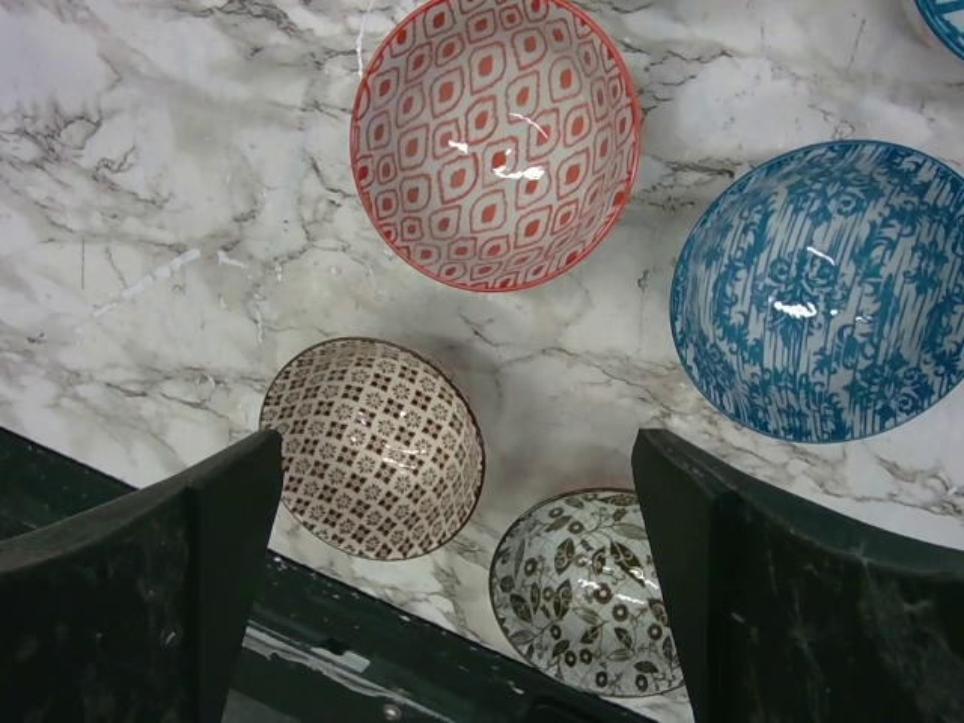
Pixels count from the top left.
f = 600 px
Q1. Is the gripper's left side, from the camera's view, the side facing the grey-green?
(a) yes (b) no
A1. b

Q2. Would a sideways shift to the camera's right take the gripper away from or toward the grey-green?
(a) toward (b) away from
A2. a

